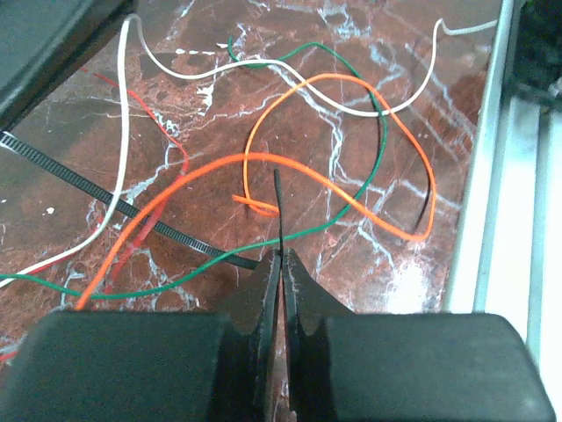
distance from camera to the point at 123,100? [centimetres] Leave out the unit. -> 21.8
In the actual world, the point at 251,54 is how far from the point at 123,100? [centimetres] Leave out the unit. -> 9.7
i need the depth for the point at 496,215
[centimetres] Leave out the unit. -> 20.4
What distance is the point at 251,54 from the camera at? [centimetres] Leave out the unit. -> 25.1
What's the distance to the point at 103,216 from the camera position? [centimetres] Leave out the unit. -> 17.9
